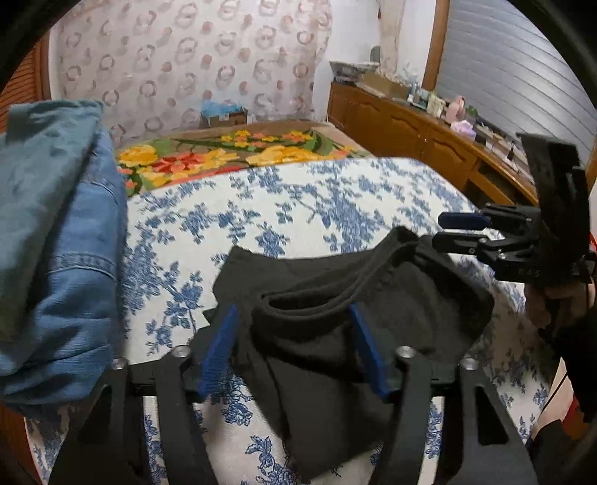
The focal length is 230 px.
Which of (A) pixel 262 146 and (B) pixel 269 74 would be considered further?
(B) pixel 269 74

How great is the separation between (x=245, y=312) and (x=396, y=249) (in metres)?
0.130

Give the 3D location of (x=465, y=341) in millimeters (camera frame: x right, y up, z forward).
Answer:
(148, -78, 144)

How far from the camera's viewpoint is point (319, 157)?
0.950 m

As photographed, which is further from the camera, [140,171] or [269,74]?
[269,74]

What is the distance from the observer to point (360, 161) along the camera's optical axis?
13.72 inches

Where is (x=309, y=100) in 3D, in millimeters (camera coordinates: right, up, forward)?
(146, 1323, 1719)

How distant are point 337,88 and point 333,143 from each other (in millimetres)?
1032

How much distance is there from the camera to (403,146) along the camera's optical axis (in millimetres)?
1310

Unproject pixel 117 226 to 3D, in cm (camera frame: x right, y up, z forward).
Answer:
(-13.8, 1.9, 14.3)

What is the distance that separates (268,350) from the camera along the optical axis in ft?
0.416

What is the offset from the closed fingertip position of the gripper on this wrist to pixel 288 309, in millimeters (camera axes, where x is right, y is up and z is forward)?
(-2, 0, 1)

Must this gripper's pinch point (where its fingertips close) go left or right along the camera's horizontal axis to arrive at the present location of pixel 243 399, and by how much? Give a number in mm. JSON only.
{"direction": "left", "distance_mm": 31}

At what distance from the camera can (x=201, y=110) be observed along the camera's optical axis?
1.460 metres

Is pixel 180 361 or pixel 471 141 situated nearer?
pixel 180 361

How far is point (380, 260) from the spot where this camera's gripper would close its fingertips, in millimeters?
80

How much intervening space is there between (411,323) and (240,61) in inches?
76.70

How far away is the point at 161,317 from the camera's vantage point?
149mm

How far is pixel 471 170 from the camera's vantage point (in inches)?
36.41

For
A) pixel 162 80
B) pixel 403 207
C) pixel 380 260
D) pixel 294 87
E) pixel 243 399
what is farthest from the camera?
pixel 294 87

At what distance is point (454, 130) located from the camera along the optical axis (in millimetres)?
1008

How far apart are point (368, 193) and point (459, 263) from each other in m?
0.147

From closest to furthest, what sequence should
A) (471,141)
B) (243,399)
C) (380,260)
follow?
(243,399) < (380,260) < (471,141)

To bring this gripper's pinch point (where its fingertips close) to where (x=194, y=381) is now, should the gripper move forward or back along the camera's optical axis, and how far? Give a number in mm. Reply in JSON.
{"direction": "back", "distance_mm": 70}

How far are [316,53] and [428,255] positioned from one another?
2.059m

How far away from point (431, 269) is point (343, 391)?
0.135 meters

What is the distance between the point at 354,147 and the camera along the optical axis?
3.636 feet
